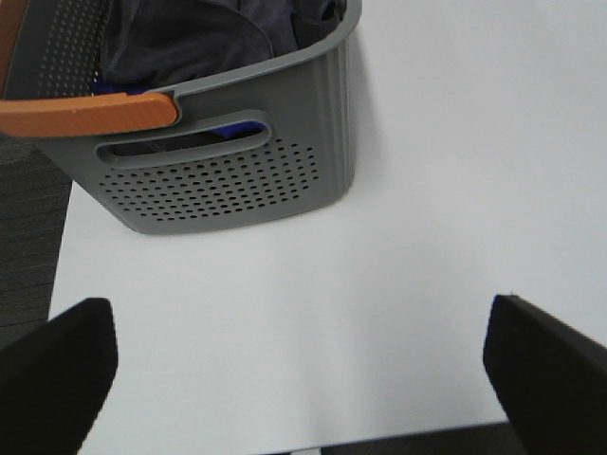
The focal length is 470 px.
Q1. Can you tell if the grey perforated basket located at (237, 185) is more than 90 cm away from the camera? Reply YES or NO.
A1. NO.

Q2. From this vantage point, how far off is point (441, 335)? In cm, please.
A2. 36.5 cm.

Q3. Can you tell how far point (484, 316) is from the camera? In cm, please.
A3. 36.8 cm.

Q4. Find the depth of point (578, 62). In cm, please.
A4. 48.8 cm.

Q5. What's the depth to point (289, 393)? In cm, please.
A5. 36.1 cm.

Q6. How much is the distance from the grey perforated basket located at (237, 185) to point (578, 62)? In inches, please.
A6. 14.9 in.

